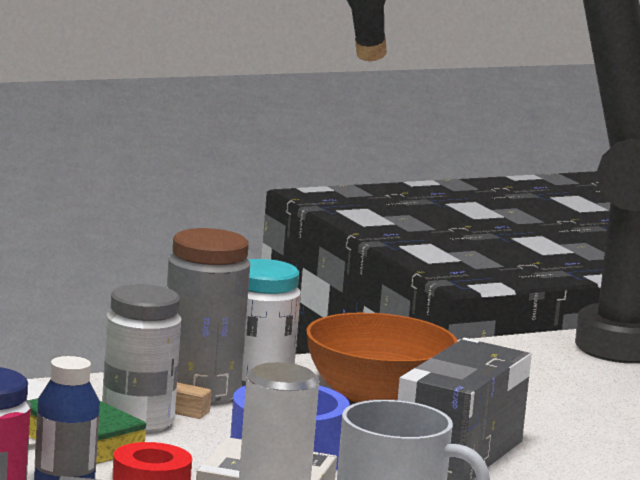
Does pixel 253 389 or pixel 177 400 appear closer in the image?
pixel 253 389

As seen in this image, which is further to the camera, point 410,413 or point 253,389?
point 410,413

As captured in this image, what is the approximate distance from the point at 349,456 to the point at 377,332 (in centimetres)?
37.3

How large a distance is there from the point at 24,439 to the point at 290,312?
0.38m

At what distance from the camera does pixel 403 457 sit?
1827mm

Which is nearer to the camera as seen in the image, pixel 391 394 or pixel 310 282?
pixel 391 394

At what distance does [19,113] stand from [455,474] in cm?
456.7

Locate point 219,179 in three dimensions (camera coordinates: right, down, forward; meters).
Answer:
(-0.242, -0.146, 5.925)

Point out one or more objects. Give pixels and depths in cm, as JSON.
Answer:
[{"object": "jar", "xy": [211, 308], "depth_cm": 207.3}, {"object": "bowl", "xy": [372, 343], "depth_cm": 220.8}]

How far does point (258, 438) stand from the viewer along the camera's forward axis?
178.1cm

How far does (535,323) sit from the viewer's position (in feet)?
10.07

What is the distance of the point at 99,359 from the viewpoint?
4.58 meters

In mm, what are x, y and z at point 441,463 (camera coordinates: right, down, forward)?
(91, 168, 1847)

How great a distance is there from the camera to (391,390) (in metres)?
2.10

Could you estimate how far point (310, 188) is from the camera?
11.305ft

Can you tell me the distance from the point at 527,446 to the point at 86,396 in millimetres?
406

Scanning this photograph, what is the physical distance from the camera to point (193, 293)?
207.1 cm

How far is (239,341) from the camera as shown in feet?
6.89
